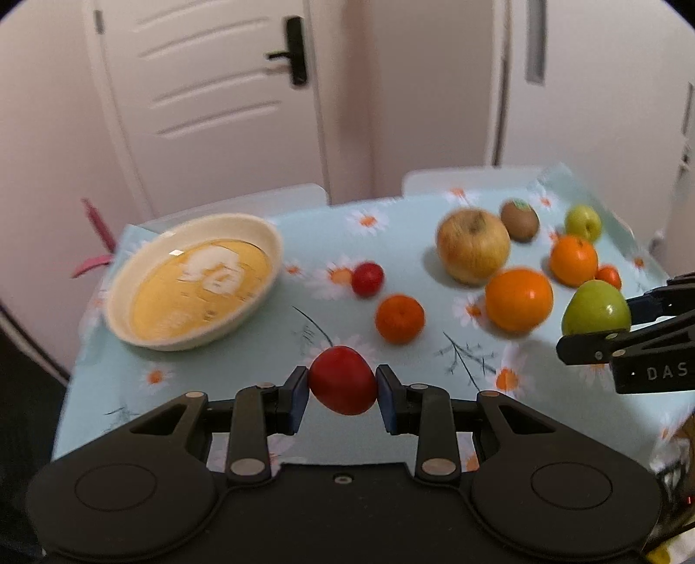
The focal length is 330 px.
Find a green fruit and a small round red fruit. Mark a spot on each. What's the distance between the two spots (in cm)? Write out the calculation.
Green fruit: pixel (597, 306), depth ~ 14.7 cm
Small round red fruit: pixel (368, 277), depth ~ 28.3 cm
Difference across the image ~ 13.0 cm
Depth difference = 28.3 - 14.7 = 13.6 cm
Straight-line distance = sqrt(difference across the image**2 + depth difference**2) = sqrt(13.0**2 + 13.6**2) = 18.8 cm
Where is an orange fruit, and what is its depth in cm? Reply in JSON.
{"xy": [517, 294], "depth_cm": 22.7}
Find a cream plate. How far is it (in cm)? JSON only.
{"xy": [153, 263], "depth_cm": 34.2}
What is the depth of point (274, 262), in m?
0.32
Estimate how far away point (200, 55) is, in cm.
81.2
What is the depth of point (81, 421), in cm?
19.7
